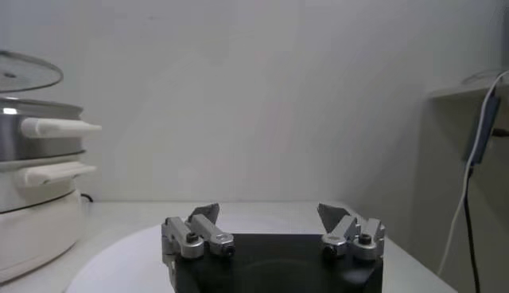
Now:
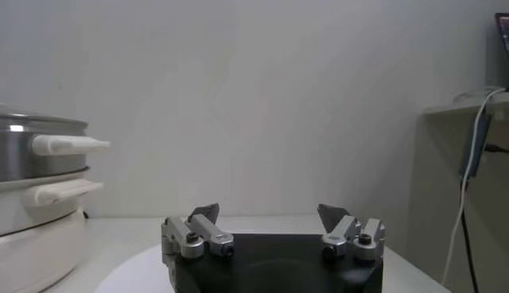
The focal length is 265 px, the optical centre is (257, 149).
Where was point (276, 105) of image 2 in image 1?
[275, 89]
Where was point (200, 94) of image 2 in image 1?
[198, 78]
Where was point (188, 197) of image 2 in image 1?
[187, 181]
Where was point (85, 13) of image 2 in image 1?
out of view
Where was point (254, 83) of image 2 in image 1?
[253, 66]
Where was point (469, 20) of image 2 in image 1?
out of view
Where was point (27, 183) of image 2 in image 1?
[17, 164]
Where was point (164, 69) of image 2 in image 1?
[162, 53]
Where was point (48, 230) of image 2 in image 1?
[41, 210]
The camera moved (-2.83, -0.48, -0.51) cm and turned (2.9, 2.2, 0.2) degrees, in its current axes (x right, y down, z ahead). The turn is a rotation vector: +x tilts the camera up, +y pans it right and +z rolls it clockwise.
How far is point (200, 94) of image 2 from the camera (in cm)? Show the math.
In image 1: (198, 78)
Lens distortion: small
With the camera's turn undone = (198, 78) rotated by (-2.9, -2.2, -0.2) degrees = (188, 92)
Shift in x = 188 - 200 = -12 px
Pixels from centre = 188 - 257 = -69 px
Depth = (focal length * move right - pixels from centre * move ahead) / shift = (265 * (-2.83) - (-69) * (-0.51)) / (-12) = (-749.95 - 35.19) / (-12) = -785.14 / (-12) = 65.4 cm
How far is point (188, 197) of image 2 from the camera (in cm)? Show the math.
In image 1: (187, 181)
Lens distortion: small
With the camera's turn undone = (187, 181) rotated by (-2.9, -2.2, -0.2) degrees = (176, 195)
Shift in x = 176 - 188 = -12 px
Pixels from centre = 176 - 257 = -81 px
Depth = (focal length * move right - pixels from centre * move ahead) / shift = (265 * (-2.83) - (-81) * (-0.51)) / (-12) = (-749.95 - 41.31) / (-12) = -791.26 / (-12) = 65.9 cm
